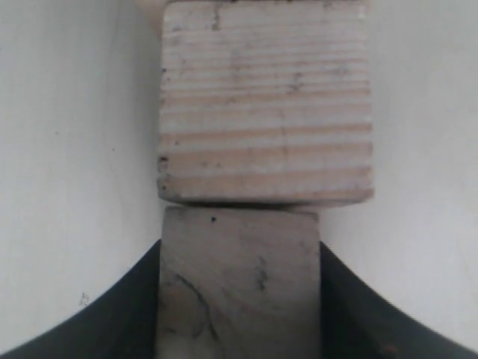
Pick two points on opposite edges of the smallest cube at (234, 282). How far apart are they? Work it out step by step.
Actual size ~ 3.7 cm
Opposite edges: (159, 282), (320, 282)
Apparent size = 320 - 159 = 161 px
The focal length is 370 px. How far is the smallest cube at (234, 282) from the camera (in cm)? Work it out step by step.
Depth = focal length * actual size / apparent size = 370 * 3.7 / 161 = 8.5 cm
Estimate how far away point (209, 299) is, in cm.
8.3
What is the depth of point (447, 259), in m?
0.13
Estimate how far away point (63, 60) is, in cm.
15.0
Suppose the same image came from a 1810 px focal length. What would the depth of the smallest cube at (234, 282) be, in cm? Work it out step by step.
Depth = focal length * actual size / apparent size = 1810 * 3.7 / 161 = 41.6 cm
